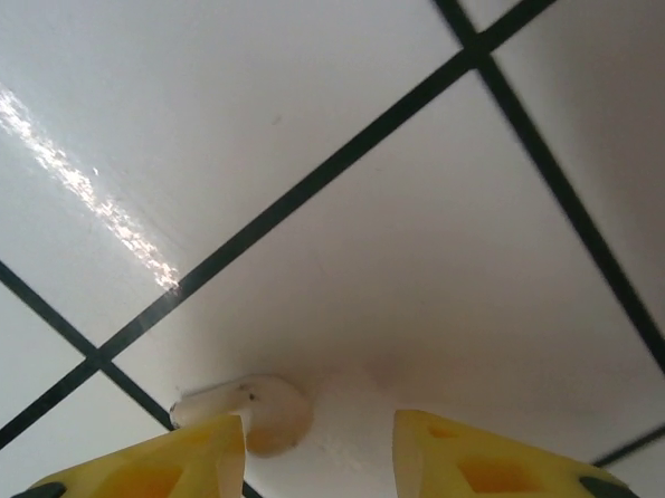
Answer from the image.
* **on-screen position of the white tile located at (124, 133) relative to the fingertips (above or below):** Above
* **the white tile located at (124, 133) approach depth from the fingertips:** 0.018 meters
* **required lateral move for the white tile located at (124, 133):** Left
